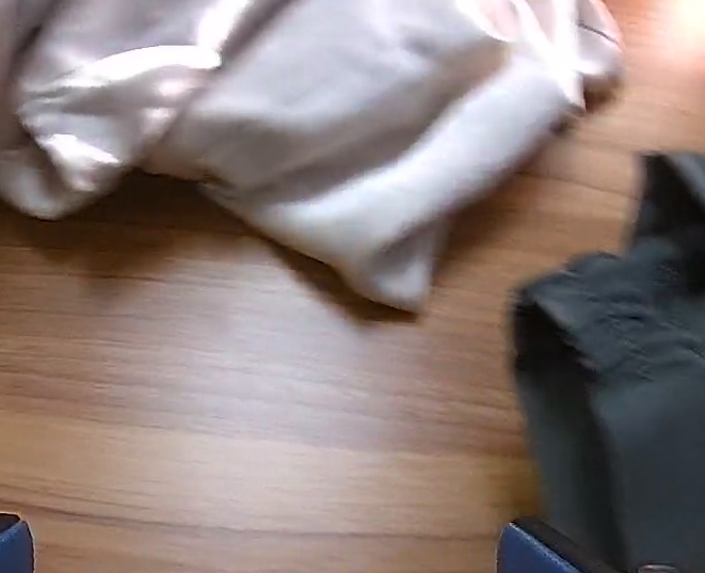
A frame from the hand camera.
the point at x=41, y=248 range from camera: 31 centimetres.
